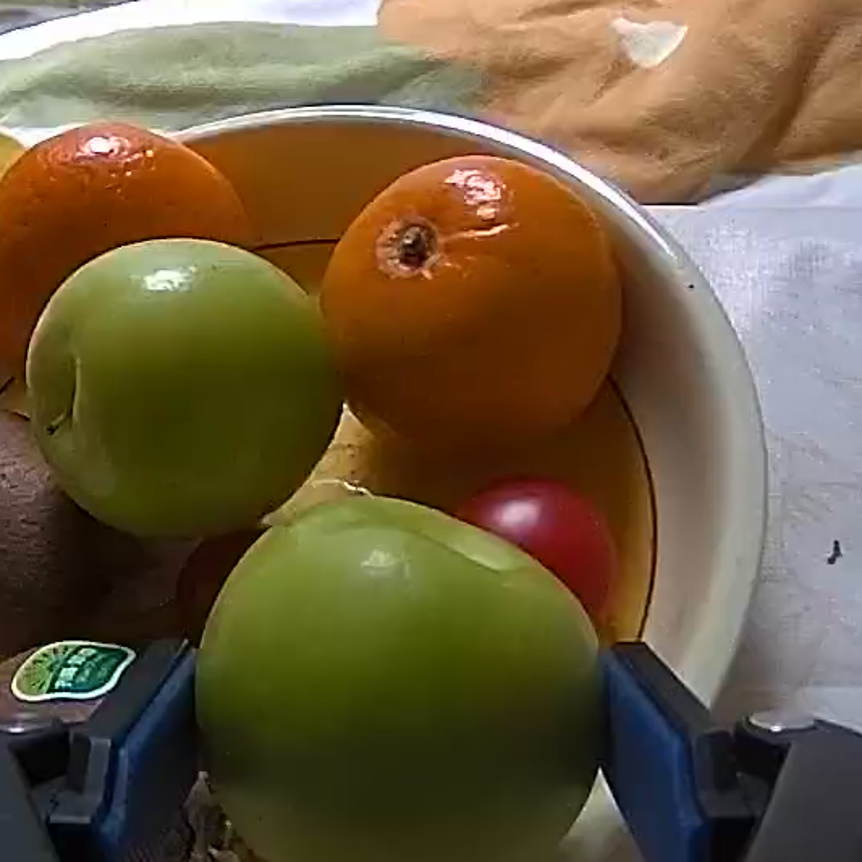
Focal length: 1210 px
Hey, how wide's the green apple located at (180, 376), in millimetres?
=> About 54 mm
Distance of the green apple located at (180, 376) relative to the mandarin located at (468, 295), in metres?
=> About 0.053 m
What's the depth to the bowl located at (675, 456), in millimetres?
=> About 219 mm
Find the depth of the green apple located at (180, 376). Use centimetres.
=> About 19.3 cm
